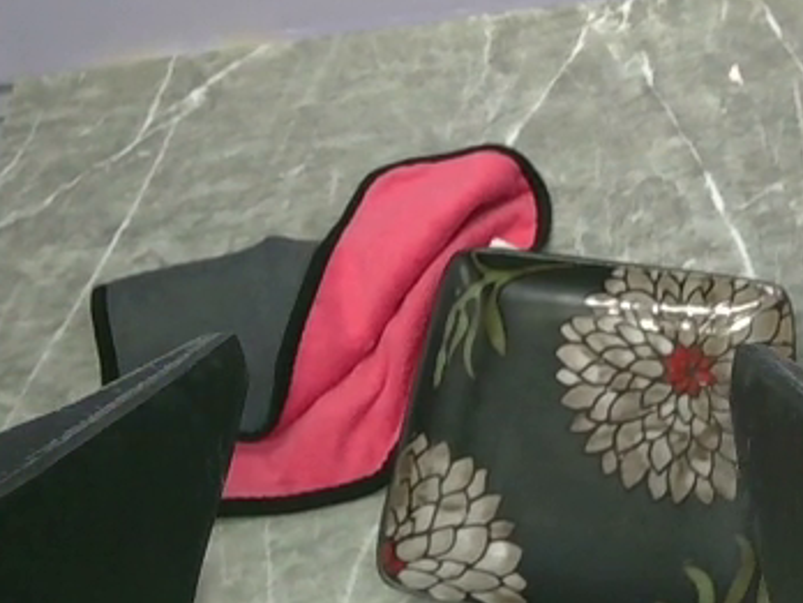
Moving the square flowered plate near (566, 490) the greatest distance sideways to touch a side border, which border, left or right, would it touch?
left
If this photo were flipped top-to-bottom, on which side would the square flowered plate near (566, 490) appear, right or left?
right
